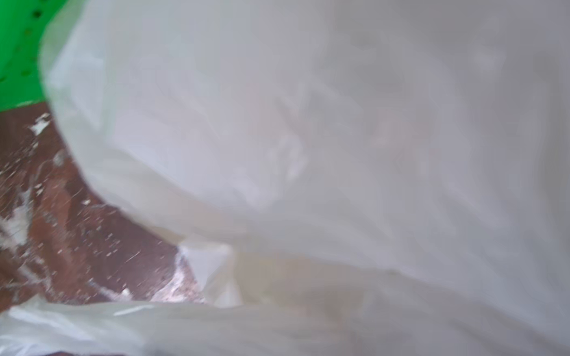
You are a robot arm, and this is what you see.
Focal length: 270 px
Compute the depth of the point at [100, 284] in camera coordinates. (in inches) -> 7.5
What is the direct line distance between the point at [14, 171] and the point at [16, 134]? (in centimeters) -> 2.5
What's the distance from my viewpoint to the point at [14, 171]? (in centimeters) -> 17.5
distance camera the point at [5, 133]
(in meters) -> 0.170
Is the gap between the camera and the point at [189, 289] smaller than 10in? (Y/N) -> Y
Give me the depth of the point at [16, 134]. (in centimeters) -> 17.0
